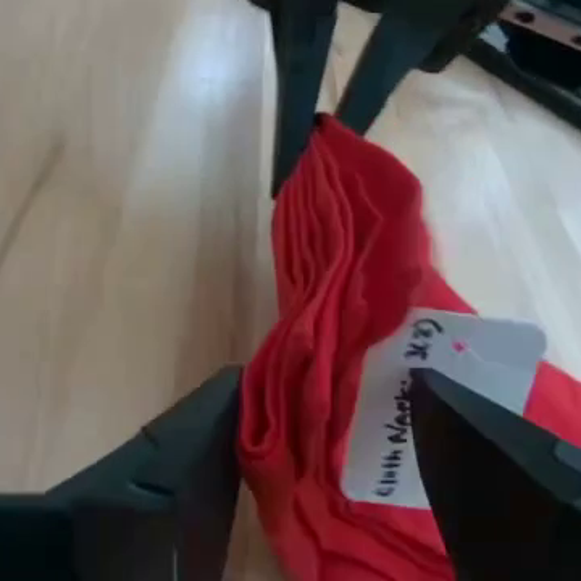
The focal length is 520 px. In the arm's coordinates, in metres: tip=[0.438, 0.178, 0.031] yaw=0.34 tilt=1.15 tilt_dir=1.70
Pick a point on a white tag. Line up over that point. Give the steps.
White tag: pixel (388, 423)
Going straight down, the gripper lands at: (329, 381)
Error right in the image ≈ 0.012 m
Error up in the image ≈ -0.008 m
Image right, in the arm's axes = (cos(yaw), sin(yaw)) = (cos(0.34), sin(0.34)) = (0.943, 0.333)
Image up, in the arm's axes = (-sin(yaw), cos(yaw)) = (-0.333, 0.943)
Move = error right · image right + error up · image up = 0.012 · (0.943, 0.333) + (-0.008) · (-0.333, 0.943) = (0.014, -0.004) m
New position = tip + move = (0.438, 0.178) + (0.014, -0.004) = (0.452, 0.174) m
Length of the move = √(0.014² + (-0.004)²) = 0.015 m
Lined up to begin with (within 0.02 m)? 0.015 < 0.02, so yes
